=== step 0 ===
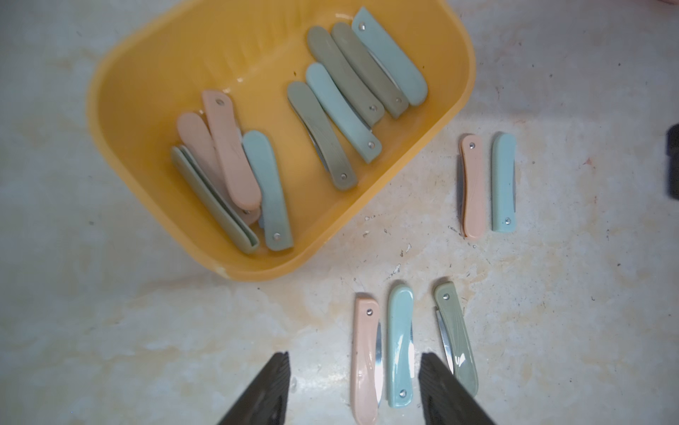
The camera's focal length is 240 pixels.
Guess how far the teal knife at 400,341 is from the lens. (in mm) 206
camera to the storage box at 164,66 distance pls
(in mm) 159
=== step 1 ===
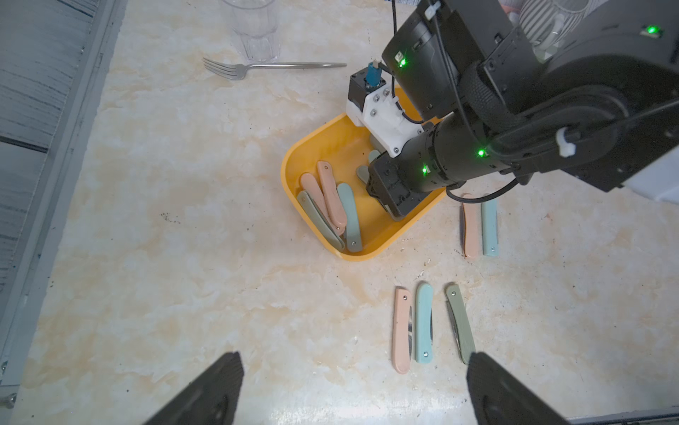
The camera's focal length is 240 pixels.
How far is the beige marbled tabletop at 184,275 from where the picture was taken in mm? 291
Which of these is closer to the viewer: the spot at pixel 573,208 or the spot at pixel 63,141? spot at pixel 63,141
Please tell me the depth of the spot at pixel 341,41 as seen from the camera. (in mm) 430
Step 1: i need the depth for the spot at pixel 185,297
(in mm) 285
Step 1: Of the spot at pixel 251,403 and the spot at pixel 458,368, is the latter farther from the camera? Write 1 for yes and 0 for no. 1
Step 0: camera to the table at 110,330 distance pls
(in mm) 178
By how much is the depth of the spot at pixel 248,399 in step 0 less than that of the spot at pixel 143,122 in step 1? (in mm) 264
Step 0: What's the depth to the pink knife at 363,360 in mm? 202
